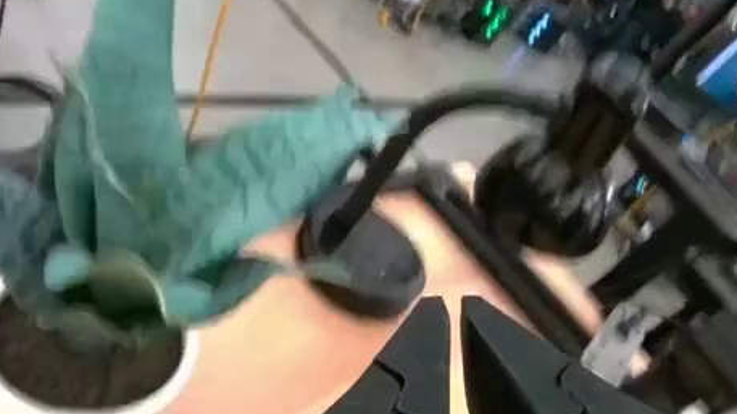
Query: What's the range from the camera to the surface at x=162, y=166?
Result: approx. 0.242 meters
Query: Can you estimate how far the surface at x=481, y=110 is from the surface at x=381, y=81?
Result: approx. 2.850 meters
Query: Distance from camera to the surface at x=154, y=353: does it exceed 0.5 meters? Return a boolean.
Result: false
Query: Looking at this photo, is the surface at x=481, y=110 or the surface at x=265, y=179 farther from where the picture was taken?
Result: the surface at x=481, y=110
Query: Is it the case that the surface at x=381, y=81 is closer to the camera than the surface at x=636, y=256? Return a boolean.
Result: false
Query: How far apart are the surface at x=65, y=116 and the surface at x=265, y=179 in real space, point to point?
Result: approx. 0.081 meters
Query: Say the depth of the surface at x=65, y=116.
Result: approx. 0.214 meters
